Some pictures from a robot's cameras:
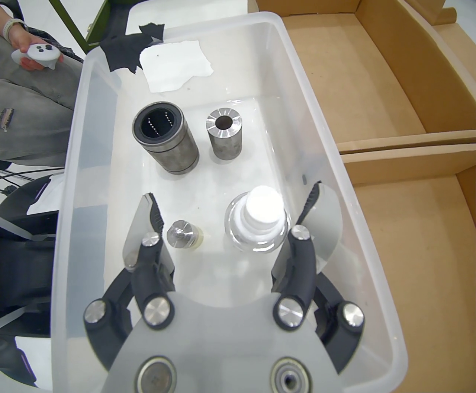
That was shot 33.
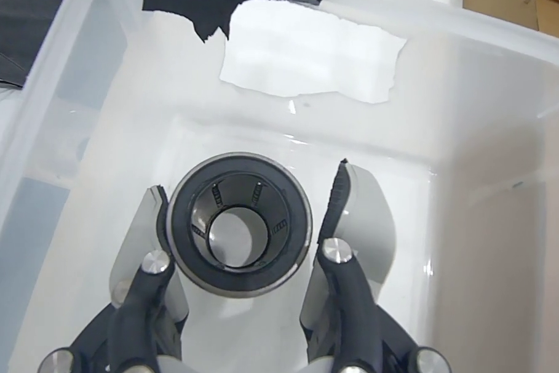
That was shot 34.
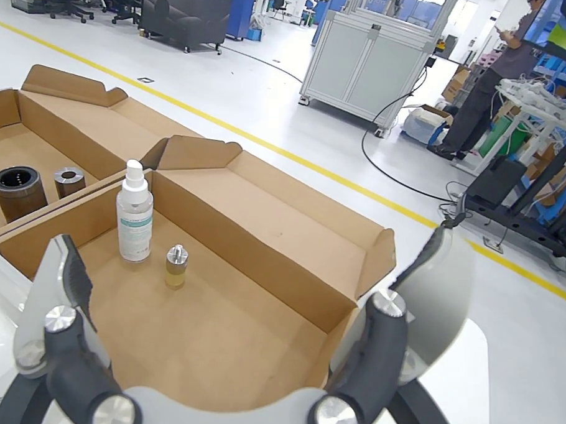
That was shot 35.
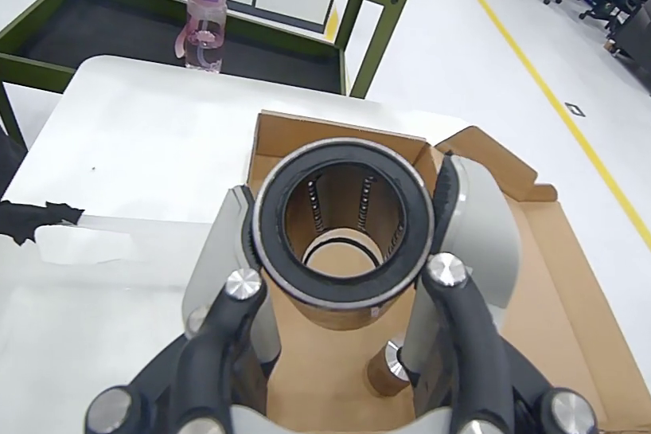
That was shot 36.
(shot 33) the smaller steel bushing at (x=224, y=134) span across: 3.5 cm.
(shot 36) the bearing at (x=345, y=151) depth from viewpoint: 11.4 cm.
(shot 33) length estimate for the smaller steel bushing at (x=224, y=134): 6.2 cm.
